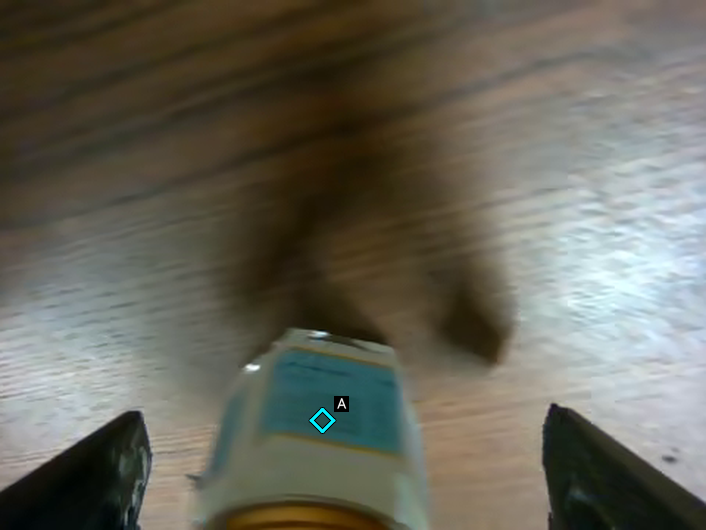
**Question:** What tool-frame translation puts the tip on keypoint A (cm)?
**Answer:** Left 0.1 cm, up 1.2 cm and back 0.8 cm

